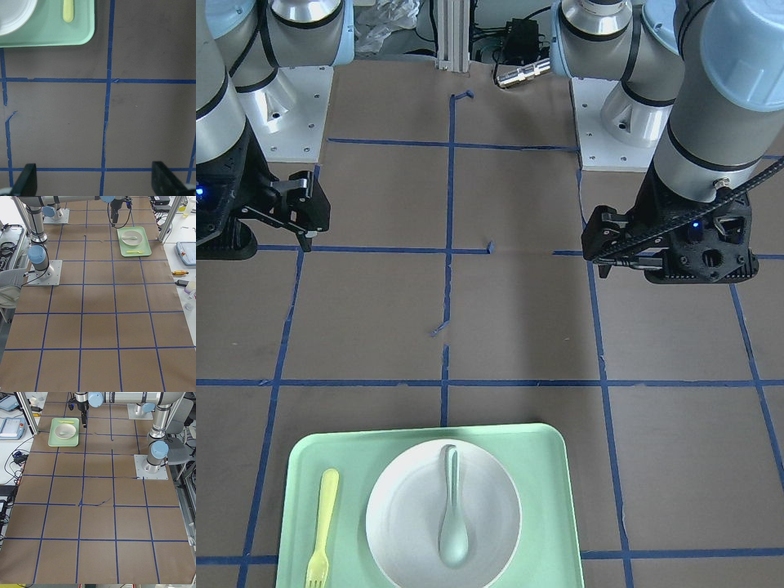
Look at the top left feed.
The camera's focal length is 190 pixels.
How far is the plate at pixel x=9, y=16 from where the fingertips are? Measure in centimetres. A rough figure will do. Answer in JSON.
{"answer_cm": 36}
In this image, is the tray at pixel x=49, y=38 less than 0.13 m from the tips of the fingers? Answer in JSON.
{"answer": false}
